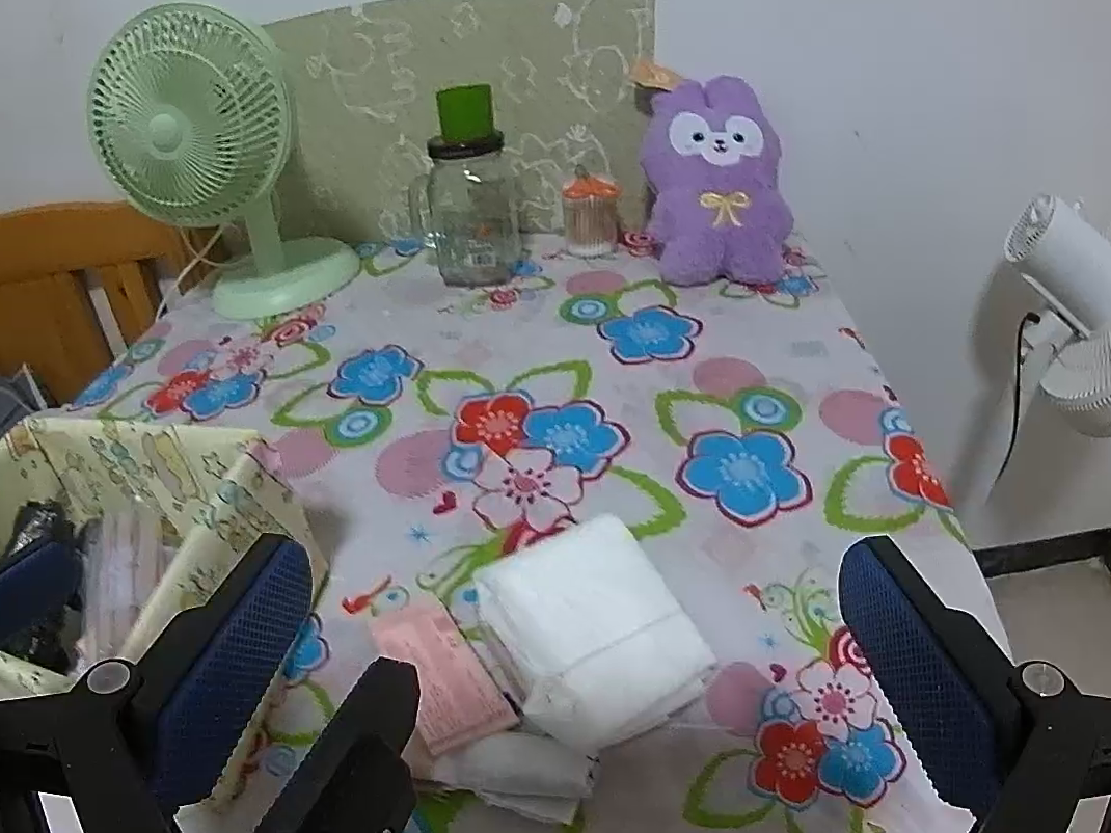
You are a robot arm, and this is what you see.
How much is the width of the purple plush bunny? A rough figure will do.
about 126 mm
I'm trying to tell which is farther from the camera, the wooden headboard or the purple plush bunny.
the wooden headboard
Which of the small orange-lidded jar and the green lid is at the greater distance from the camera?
the small orange-lidded jar
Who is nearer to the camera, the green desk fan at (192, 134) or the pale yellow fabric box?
the pale yellow fabric box
